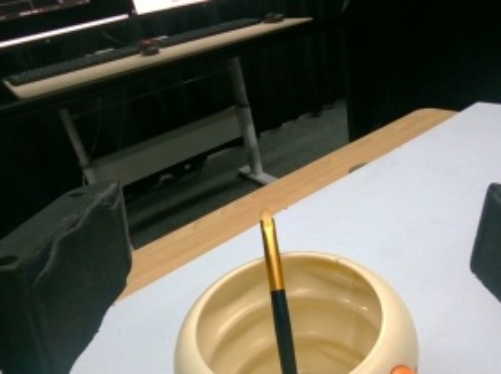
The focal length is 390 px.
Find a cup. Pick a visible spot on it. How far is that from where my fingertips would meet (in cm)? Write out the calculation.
Where the fingertips would meet: pixel (308, 223), depth ≈ 11.2 cm
Cup: pixel (353, 333), depth ≈ 20.8 cm
Ahead = object depth - fingertip depth = 20.8 - 11.2 = 9.6 cm
Right of the fingertips ≈ 3.3 cm
Down from the fingertips ≈ 6.0 cm
Straight-line distance = √(ahead² + right² + down²) = √(9.6² + 3.3² + 6.0²) = 11.8 cm
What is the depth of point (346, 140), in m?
2.265
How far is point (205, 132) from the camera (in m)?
1.859
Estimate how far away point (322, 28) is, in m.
1.335
